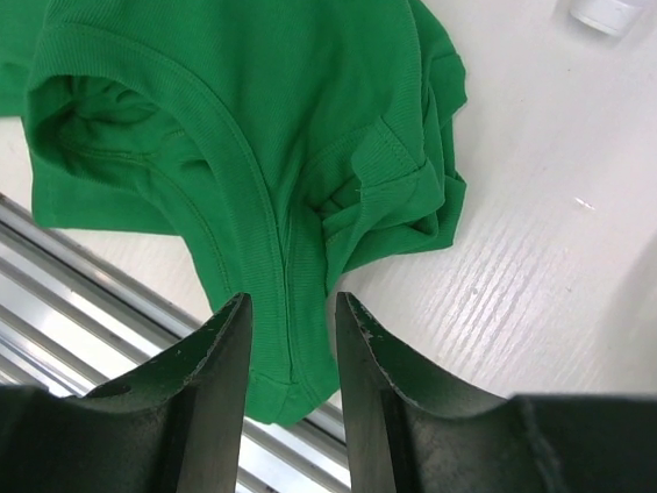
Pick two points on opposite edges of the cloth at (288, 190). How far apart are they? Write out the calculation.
True size ≈ 26.6 cm
Edge pixels: (33, 190), (463, 190)
Size in the image = 463 − 33 = 430 px
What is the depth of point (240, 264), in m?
0.242
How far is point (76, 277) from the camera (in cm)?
30.8
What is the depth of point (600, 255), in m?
0.245
